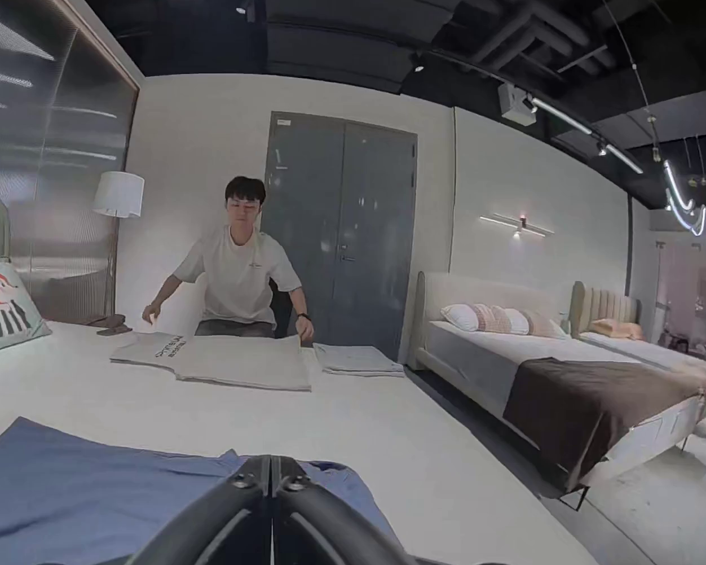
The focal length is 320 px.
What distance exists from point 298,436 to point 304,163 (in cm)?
264.9

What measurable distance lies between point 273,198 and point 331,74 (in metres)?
1.39

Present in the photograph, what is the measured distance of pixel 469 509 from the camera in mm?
415

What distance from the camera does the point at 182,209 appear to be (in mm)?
2525

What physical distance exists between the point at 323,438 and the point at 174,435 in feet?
0.97

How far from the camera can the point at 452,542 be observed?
0.34 meters

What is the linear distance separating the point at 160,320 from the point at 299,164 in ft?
6.20

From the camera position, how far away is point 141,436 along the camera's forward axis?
1.466ft

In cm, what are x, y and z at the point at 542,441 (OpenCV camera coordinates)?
(98.4, 72.3, 130.7)

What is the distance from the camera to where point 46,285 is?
1.41 metres

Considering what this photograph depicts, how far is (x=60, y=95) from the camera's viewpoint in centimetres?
126.9

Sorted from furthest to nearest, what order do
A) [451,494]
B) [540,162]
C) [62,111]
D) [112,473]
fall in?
[540,162] → [62,111] → [451,494] → [112,473]

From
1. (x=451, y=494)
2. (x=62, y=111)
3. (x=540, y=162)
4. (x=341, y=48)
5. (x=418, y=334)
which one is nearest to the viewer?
(x=451, y=494)

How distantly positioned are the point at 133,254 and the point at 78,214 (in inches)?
28.50

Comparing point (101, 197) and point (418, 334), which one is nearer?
point (101, 197)

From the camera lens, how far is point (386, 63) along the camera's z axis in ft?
8.27

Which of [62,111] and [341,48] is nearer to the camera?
[62,111]

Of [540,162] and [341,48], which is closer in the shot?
[341,48]

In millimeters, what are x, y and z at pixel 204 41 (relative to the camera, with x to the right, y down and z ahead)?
(-1332, -2573, 2501)

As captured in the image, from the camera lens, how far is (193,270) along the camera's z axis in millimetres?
1496

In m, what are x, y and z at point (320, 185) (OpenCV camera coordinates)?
(-0.270, -0.889, 2.859)

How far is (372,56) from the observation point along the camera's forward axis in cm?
241.7

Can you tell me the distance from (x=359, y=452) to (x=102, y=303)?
104.48 inches
